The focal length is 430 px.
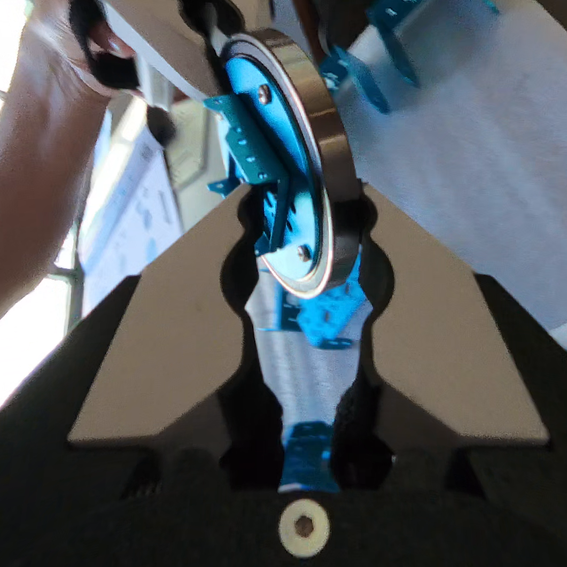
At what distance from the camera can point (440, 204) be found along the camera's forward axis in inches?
8.82

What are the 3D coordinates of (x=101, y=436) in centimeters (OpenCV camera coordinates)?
(-2.6, 2.1, 6.9)

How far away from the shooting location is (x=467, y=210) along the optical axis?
8.34 inches

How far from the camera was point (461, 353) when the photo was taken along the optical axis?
0.076 meters

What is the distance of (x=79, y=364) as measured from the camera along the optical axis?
0.079 metres

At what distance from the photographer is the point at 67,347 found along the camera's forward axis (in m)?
0.082

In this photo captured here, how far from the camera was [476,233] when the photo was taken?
0.206 m

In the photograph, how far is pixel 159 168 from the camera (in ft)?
1.899

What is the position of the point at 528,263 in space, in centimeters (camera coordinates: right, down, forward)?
(11.0, -1.1, 18.6)

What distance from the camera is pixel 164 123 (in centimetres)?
60.0

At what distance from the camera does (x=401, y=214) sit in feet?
0.365

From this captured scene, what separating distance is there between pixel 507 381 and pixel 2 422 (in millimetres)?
79

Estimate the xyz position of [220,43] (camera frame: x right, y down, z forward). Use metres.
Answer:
(-0.028, -0.112, 0.186)
